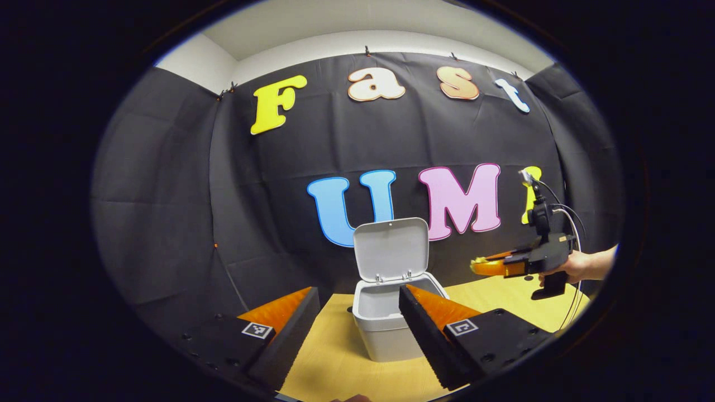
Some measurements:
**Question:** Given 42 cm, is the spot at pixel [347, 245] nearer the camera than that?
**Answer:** nope

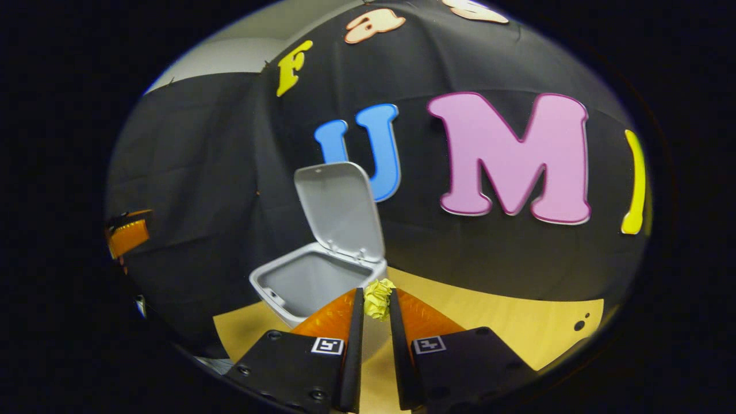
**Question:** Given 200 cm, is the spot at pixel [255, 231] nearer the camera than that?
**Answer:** yep

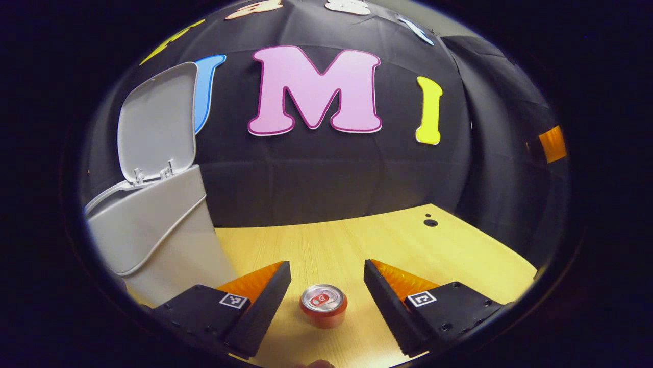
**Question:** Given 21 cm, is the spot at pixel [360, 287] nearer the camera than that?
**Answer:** nope

